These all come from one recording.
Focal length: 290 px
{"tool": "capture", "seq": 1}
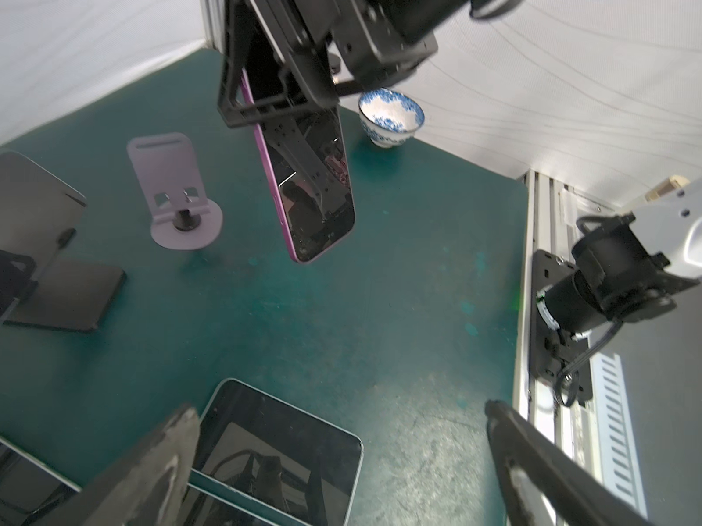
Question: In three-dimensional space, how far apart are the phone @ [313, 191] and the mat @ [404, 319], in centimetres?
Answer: Approx. 21.3 cm

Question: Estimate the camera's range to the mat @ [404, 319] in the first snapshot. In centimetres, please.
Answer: Approx. 36.3 cm

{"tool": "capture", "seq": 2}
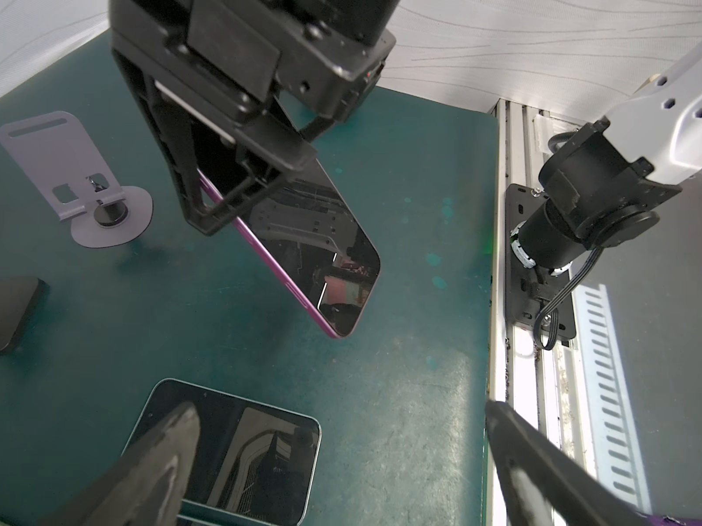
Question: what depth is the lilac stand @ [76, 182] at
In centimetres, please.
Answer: Approx. 26.9 cm

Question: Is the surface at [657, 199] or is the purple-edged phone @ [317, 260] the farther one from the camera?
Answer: The surface at [657, 199]

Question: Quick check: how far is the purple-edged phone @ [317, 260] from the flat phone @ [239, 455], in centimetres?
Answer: Approx. 17.2 cm

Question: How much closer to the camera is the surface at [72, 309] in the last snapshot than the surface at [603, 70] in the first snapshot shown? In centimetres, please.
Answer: 17.3 cm

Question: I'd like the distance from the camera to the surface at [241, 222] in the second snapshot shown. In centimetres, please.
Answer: Approx. 14.0 cm

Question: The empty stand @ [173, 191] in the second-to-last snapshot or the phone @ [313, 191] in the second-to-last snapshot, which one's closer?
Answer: The phone

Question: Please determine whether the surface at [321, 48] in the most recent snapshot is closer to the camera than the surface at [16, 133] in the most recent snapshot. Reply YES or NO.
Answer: YES

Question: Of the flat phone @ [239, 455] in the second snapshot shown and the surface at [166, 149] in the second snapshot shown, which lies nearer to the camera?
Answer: The surface at [166, 149] in the second snapshot shown

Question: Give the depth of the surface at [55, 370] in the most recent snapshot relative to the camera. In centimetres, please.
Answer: Approx. 25.3 cm

